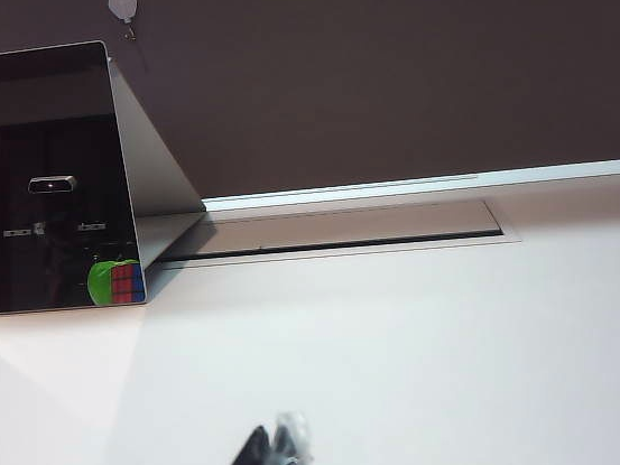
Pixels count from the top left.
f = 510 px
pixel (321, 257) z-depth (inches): 20.3
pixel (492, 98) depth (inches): 22.7
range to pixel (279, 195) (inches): 25.5
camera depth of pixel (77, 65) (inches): 17.4
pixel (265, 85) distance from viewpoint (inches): 23.1
